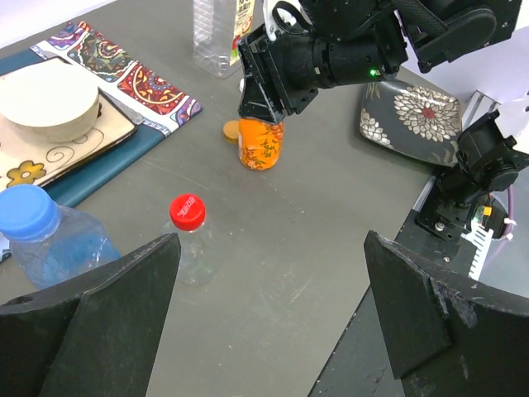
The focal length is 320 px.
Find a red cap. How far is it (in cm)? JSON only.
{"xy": [188, 212], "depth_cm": 27.3}
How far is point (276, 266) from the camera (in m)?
0.43
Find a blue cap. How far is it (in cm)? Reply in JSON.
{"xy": [29, 212], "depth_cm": 18.9}
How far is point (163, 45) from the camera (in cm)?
60.8
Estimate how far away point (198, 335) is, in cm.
37.3
